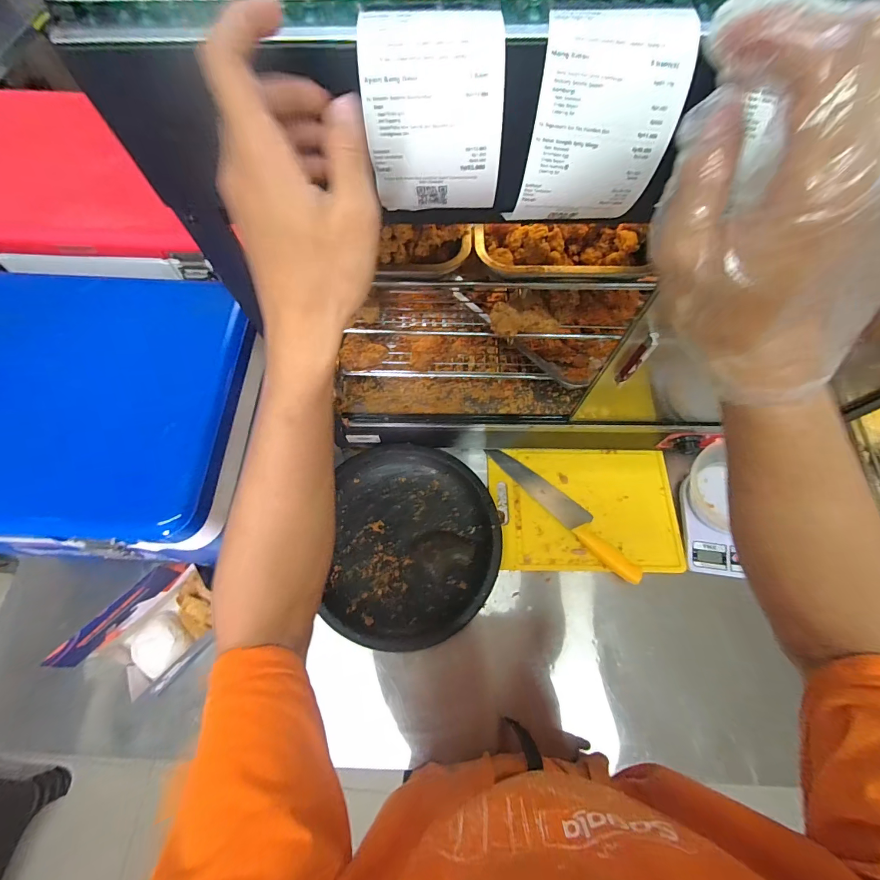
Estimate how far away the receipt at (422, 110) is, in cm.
24.1
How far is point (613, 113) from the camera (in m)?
0.214
